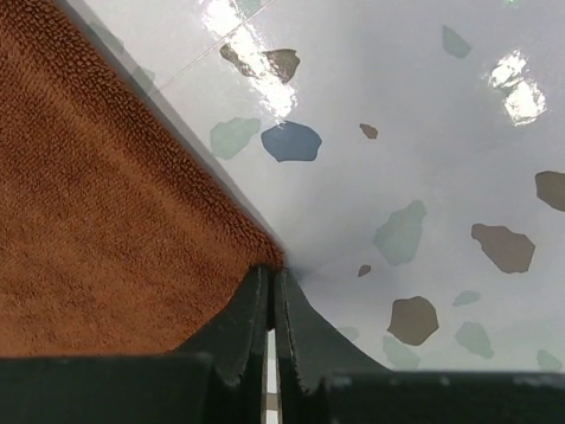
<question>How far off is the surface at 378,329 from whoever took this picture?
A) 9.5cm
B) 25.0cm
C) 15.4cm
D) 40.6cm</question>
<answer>C) 15.4cm</answer>
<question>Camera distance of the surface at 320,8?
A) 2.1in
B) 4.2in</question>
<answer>B) 4.2in</answer>
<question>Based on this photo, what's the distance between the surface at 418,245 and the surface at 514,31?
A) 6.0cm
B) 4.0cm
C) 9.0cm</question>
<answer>A) 6.0cm</answer>
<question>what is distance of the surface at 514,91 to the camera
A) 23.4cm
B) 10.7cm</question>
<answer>B) 10.7cm</answer>
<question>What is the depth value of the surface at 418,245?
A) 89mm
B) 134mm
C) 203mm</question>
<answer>B) 134mm</answer>
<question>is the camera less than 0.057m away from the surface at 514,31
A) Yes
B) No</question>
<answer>B) No</answer>
